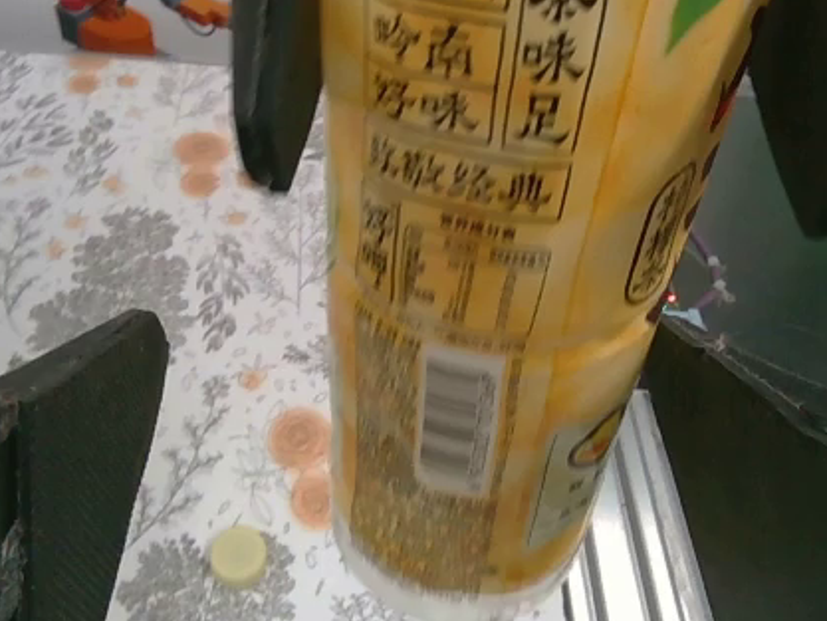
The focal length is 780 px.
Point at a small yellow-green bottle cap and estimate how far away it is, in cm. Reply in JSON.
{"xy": [238, 554], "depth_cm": 40.9}
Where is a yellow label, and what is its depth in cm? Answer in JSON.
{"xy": [502, 149], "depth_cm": 9.3}
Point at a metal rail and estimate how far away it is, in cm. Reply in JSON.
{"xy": [623, 588], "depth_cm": 42.2}
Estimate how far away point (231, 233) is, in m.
0.581
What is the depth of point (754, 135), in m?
0.717
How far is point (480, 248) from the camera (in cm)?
10.2
